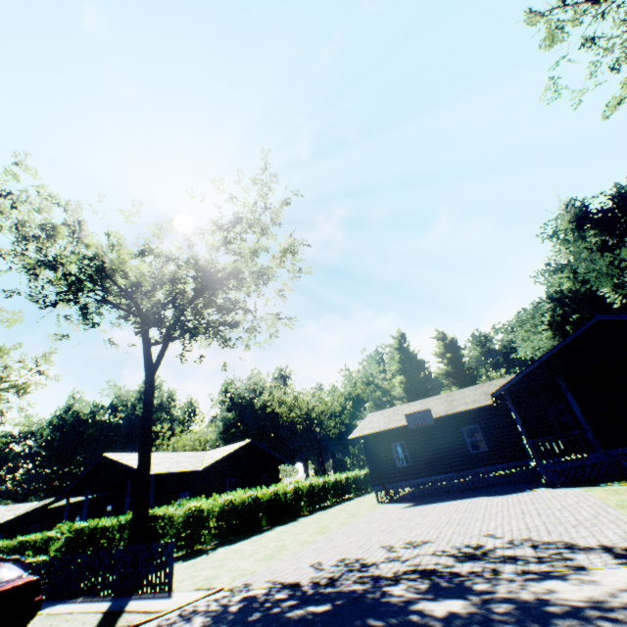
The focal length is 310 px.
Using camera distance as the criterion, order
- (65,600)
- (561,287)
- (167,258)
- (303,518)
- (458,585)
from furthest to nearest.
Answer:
(561,287), (303,518), (167,258), (65,600), (458,585)

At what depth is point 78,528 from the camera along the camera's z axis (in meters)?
12.6

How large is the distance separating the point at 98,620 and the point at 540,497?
1525 cm

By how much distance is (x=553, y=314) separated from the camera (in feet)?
109

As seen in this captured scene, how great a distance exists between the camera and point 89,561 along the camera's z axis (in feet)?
36.3

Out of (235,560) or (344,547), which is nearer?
(344,547)

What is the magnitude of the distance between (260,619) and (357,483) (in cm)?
3373

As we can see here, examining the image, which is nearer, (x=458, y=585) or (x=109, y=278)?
(x=458, y=585)

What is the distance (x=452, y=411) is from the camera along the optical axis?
20500 mm

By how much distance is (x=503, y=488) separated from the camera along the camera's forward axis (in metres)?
17.3

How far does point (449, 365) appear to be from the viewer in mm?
57375

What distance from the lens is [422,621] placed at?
4.56 meters

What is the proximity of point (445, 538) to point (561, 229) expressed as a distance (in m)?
37.8

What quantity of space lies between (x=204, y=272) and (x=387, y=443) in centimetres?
1730

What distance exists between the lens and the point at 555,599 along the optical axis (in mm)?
4496

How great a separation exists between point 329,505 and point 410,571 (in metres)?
24.8

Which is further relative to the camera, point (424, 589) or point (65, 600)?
point (65, 600)

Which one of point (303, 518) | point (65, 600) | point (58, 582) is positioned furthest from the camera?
point (303, 518)

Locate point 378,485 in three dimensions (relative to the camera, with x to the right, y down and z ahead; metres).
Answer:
(4.62, 12.19, 22.23)

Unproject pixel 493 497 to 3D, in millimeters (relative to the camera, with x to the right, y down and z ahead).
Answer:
(8597, 8784, 14992)

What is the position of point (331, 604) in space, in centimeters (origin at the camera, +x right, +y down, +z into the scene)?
(34, 545, 587)

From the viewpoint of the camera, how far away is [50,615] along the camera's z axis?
8.86 meters

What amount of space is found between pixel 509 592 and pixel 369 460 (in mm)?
19175
